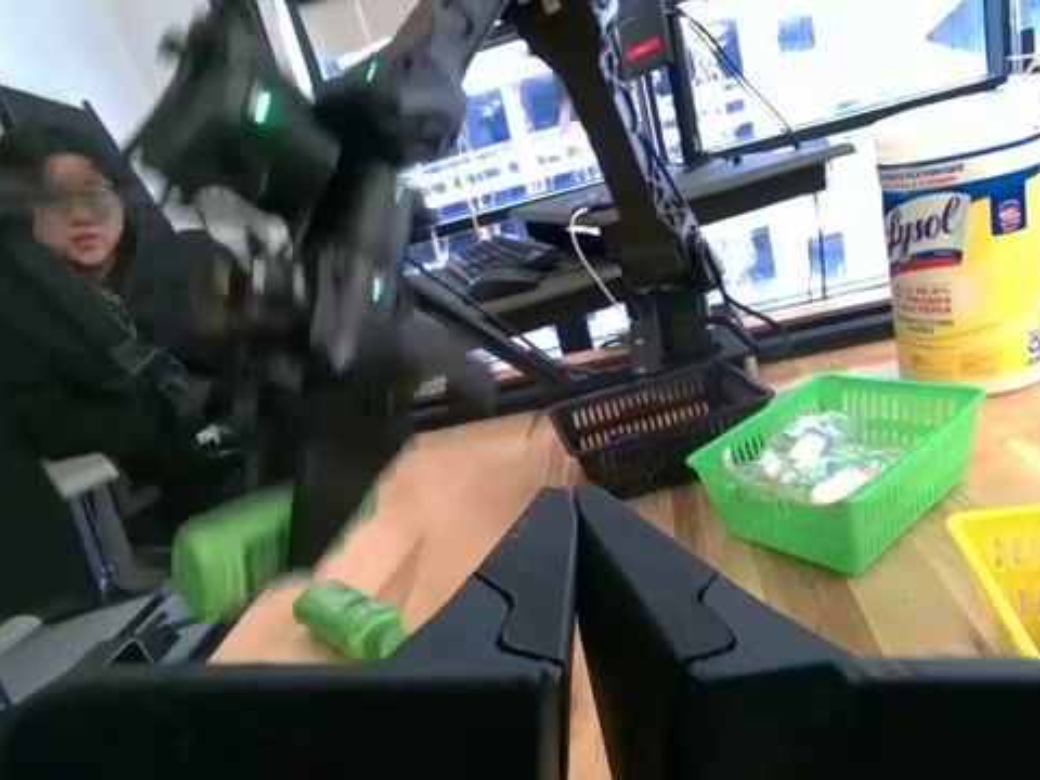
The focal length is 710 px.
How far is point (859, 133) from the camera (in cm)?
334.1
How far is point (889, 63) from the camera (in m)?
3.246
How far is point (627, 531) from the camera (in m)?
0.086
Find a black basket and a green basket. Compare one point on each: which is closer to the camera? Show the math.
Black basket: at (661, 401), depth ≈ 62.5 cm
Green basket: at (917, 414), depth ≈ 45.6 cm
Depths: 45.6 < 62.5
Closer: green basket
